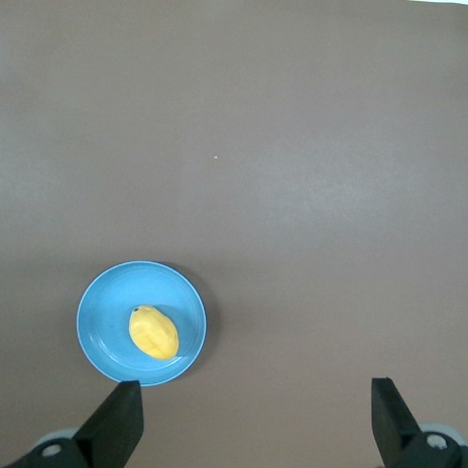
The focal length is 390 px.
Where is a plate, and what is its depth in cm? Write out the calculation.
Pixel: (98, 302)
Edges: (76, 323), (206, 323)
Apparent span = 206 - 76 = 130 px
Real span ≈ 19.8 cm
Distance from the camera = focal length · real span / apparent span = 390 · 19.8 / 130 = 59.4 cm
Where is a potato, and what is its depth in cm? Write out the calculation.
Pixel: (154, 332)
Edges: (132, 312), (175, 354)
Apparent span = √((175 - 132)² + (354 - 312)²) = 60 px
Real span ≈ 9.0 cm
Distance from the camera = focal length · real span / apparent span = 390 · 9.0 / 60 = 58.5 cm
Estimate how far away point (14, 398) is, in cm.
62.2
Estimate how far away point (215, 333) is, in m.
0.63
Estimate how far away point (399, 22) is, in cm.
60.3
